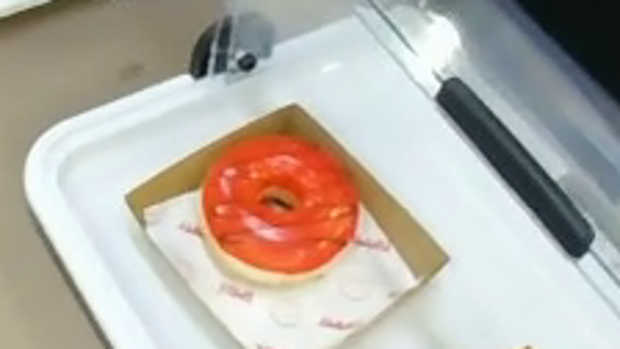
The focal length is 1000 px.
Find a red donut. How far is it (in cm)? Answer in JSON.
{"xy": [275, 200], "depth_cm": 58.2}
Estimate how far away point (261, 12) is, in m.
0.58
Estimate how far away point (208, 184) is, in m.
0.57
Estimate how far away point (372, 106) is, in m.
0.66
